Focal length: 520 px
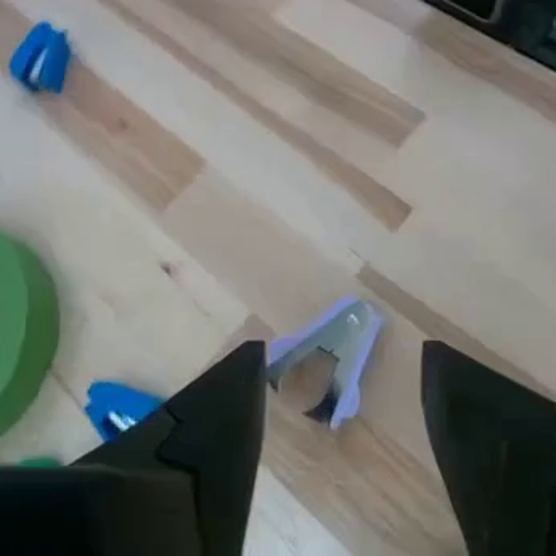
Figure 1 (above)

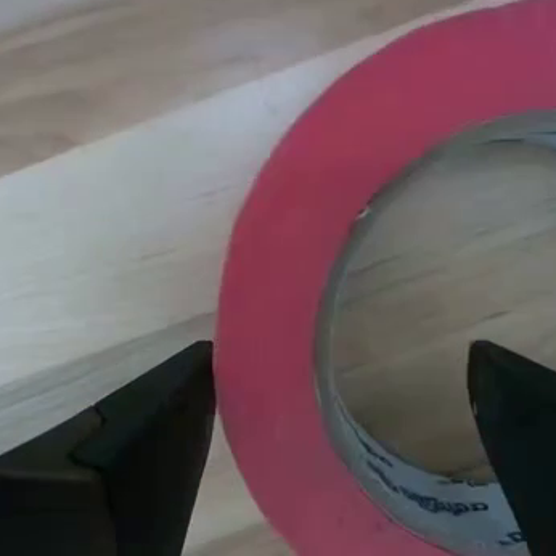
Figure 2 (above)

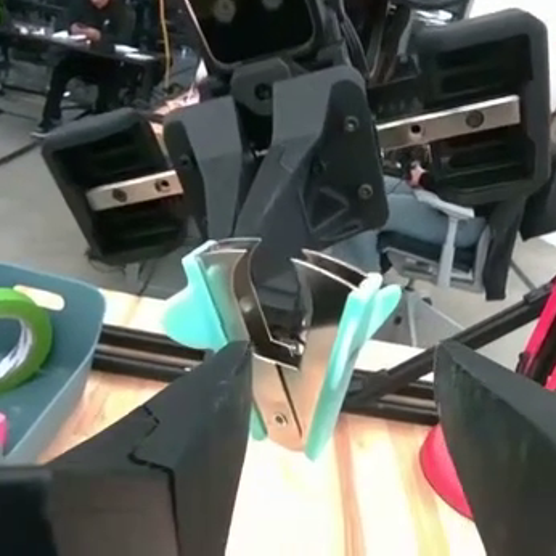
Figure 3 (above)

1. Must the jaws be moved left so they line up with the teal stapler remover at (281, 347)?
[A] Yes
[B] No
A
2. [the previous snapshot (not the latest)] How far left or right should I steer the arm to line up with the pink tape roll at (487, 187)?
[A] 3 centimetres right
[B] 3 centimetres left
A
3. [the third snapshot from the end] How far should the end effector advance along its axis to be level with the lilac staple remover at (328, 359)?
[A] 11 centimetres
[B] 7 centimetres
A
